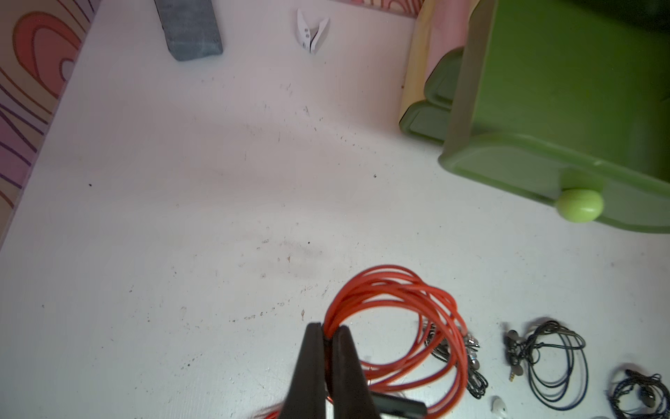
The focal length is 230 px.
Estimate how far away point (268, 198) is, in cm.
30.2
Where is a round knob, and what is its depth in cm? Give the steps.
Pixel: (580, 204)
Opposite edges: (579, 189), (579, 222)
Apparent size = 222 - 189 = 33 px
True size: about 2.2 cm
Depth = focal length * true size / apparent size = 230 * 2.2 / 33 = 15.3 cm
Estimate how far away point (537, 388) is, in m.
0.289
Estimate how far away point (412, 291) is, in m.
0.106
